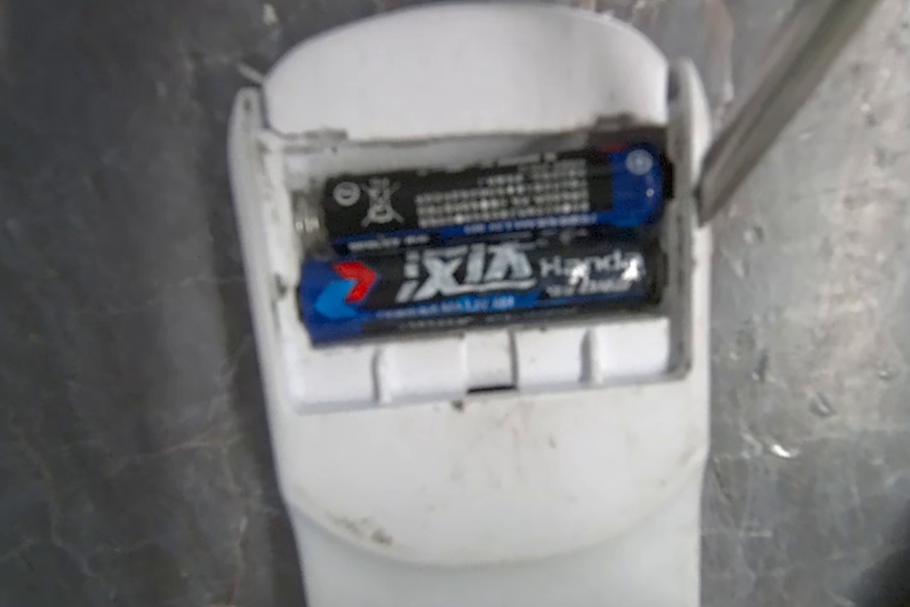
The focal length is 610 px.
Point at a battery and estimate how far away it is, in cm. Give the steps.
Position in the image: (468, 284)
Endpoints: (300, 303), (662, 262)
Size in the image = sqrt((662 - 300)**2 + (303 - 262)**2) = 364 px
Real size ~ 4.5 cm
Distance = focal length * real size / size in the image = 610 * 4.5 / 364 = 7.5 cm
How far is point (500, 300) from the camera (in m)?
0.07
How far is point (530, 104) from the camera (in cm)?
7.1
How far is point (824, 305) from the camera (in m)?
0.09
